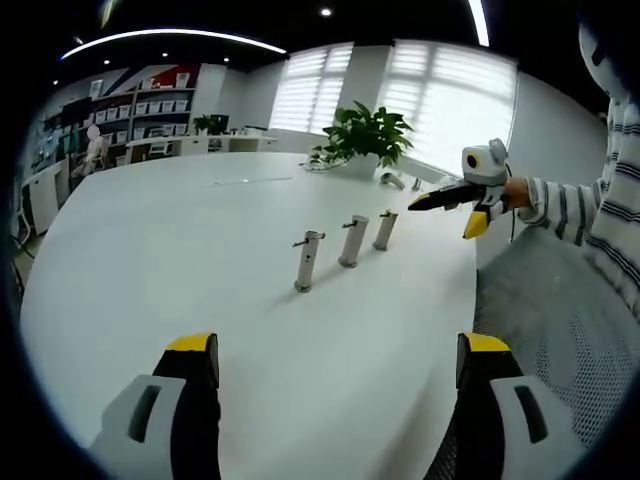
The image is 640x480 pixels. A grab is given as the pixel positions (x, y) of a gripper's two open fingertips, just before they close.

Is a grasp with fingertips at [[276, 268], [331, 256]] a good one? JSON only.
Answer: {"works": true}

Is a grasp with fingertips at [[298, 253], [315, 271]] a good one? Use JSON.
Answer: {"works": true}

